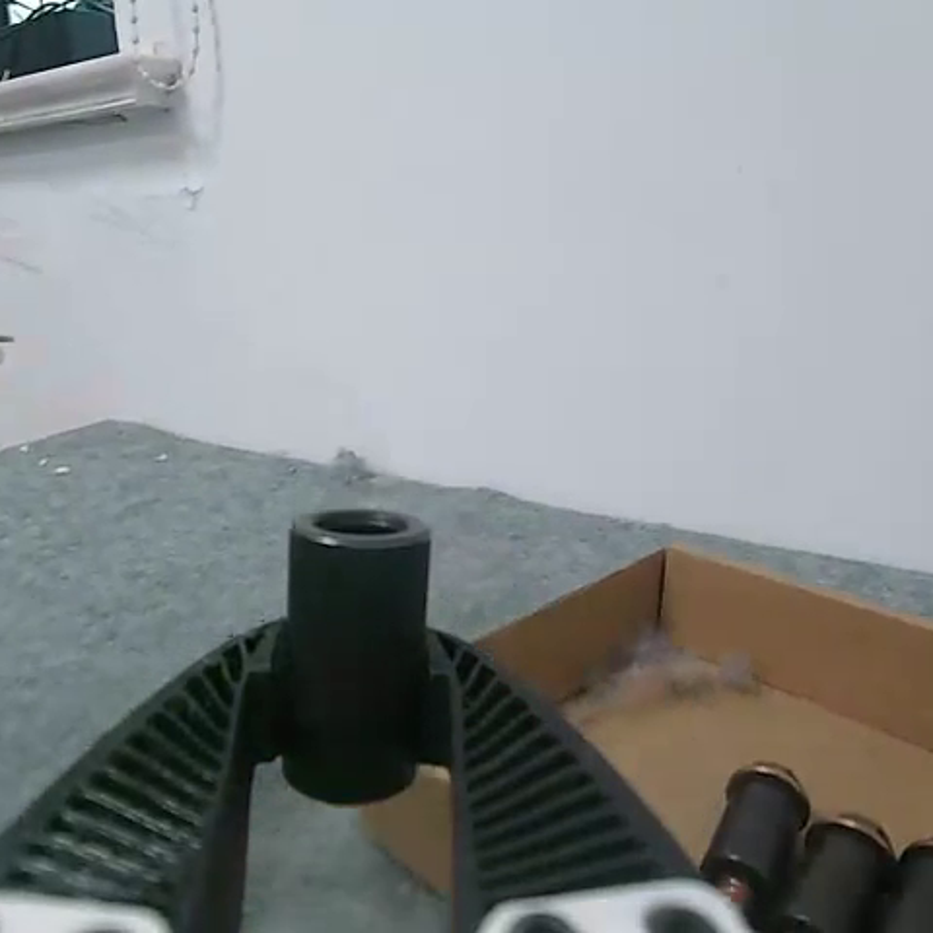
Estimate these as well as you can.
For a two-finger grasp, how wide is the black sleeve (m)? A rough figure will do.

0.02 metres.

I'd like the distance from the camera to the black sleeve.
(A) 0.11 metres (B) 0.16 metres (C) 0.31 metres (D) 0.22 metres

(A)

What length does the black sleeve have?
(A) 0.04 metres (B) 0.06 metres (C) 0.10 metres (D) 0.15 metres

(A)

